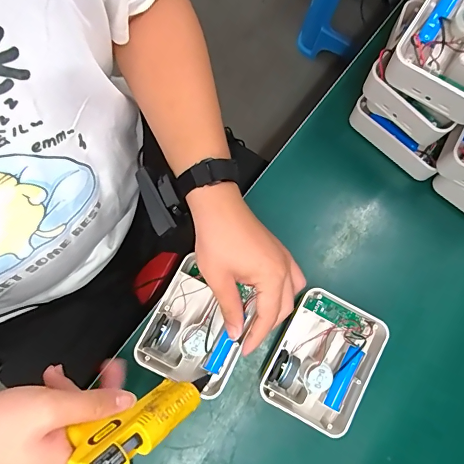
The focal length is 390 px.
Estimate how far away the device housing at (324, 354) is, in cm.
42.3
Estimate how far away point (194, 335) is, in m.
0.40
